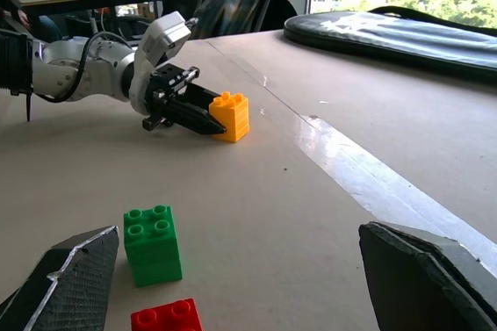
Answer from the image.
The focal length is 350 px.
Prompt: If the arms must not cross, with one working from the image's left and the other from its right, which object goes to the right arm, the green cube seen at (152, 244) or the yellow cube seen at (231, 115)?
A) the green cube B) the yellow cube
Response: B

Prompt: To tow the yellow cube seen at (231, 115) farther from the green cube seen at (152, 244), which way should the robot drag it, right or left?
A) left B) right
Response: B

Prompt: In a depth map from this camera where larger values mean farther, would the green cube seen at (152, 244) have a smaller value than the yellow cube seen at (231, 115)?
A) no B) yes
Response: B

Prompt: Sorting by position in the frame with the highest in the image listed first, which of the yellow cube seen at (231, 115) or the green cube seen at (152, 244) comes first?
A) the green cube B) the yellow cube
Response: B

